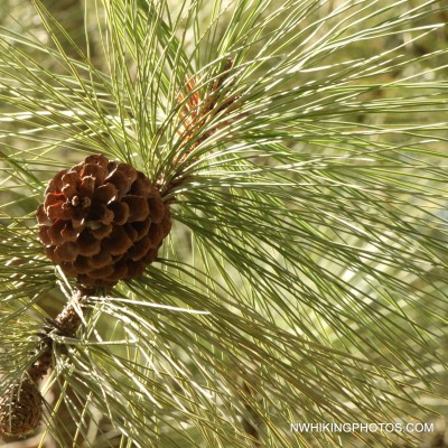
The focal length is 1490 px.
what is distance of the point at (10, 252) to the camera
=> 83.8 cm.
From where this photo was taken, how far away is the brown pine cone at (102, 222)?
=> 78.7 cm.
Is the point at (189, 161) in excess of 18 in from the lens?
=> Yes.
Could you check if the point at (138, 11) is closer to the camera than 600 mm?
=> No.
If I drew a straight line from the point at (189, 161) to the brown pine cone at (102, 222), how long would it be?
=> 8.2 cm.
